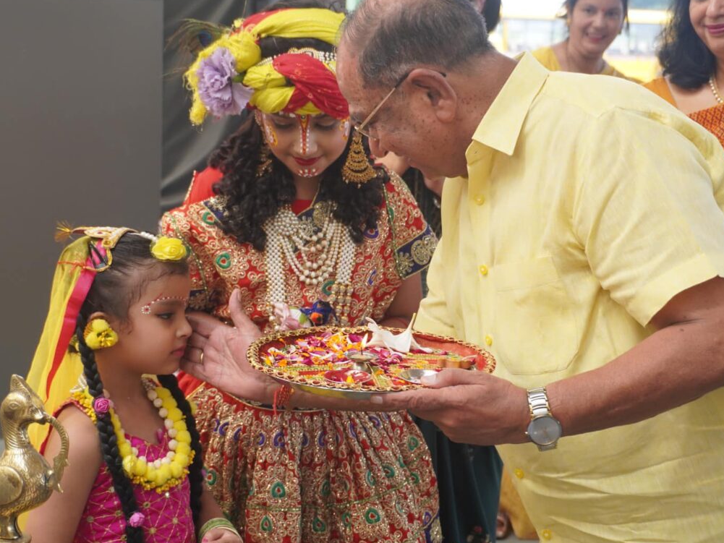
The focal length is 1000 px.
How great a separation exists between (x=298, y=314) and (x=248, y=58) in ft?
2.36

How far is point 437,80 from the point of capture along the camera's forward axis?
194cm

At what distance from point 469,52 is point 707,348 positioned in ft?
2.37

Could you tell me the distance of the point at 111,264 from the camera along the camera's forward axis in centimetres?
233

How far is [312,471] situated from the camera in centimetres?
259

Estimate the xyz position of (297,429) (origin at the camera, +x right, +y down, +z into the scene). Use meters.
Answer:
(-0.17, 0.41, 2.59)

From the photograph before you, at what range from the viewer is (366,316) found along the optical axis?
2.77m

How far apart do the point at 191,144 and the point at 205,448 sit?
2.90 meters

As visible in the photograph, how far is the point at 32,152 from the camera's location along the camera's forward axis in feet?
13.4

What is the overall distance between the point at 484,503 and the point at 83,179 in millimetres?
2133

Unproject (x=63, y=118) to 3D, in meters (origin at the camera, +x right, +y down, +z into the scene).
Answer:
(-1.22, -0.63, 4.07)

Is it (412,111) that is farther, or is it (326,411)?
(326,411)

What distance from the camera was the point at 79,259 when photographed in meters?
2.35

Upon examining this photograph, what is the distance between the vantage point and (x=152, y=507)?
225cm

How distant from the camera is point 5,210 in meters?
4.08

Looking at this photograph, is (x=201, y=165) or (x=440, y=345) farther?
(x=201, y=165)

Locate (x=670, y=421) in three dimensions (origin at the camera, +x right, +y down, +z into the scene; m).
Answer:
(0.57, 0.28, 1.86)

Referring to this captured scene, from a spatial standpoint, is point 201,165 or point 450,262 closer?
point 450,262

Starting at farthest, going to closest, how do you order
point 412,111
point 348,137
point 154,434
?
point 348,137
point 154,434
point 412,111

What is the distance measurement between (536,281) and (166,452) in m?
0.98

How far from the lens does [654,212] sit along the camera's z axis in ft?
5.49

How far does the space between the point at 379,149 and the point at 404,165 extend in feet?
5.44

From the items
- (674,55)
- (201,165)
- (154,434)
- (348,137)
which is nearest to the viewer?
(154,434)
